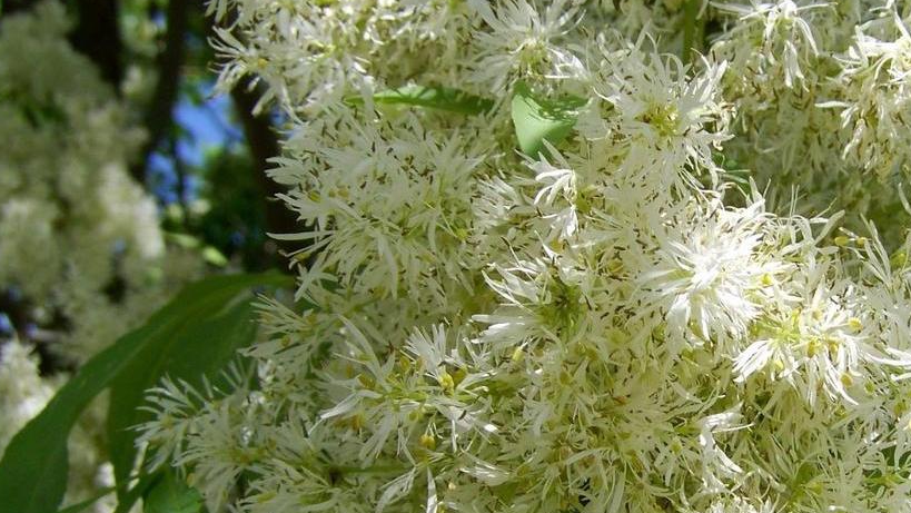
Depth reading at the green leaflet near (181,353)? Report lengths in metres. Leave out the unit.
0.414
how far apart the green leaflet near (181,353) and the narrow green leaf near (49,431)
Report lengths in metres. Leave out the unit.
0.031
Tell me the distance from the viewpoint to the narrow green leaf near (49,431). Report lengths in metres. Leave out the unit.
0.410
